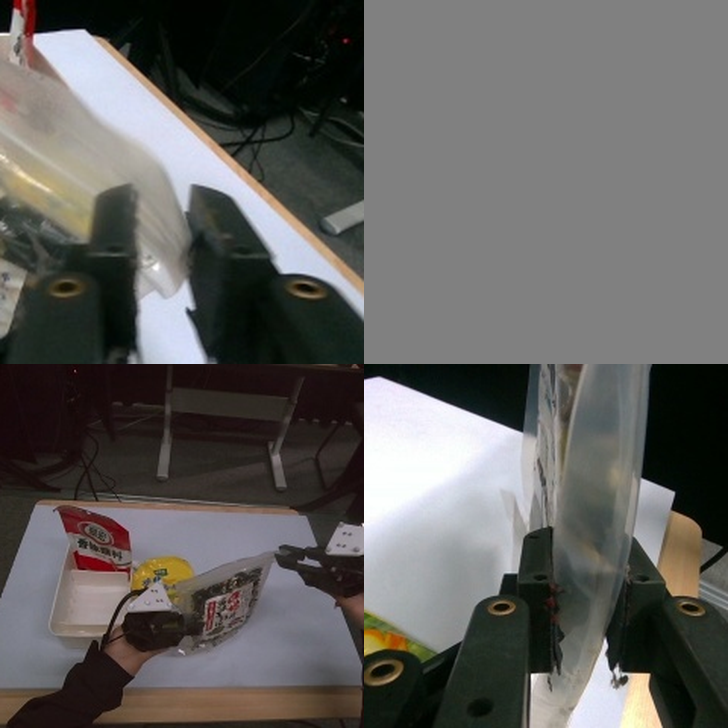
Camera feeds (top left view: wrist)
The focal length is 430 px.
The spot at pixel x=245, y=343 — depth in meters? 0.08m
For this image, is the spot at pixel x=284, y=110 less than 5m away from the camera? yes
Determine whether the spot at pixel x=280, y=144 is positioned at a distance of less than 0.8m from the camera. no
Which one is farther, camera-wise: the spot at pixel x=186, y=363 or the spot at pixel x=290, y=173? the spot at pixel x=290, y=173
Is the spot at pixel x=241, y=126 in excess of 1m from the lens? yes
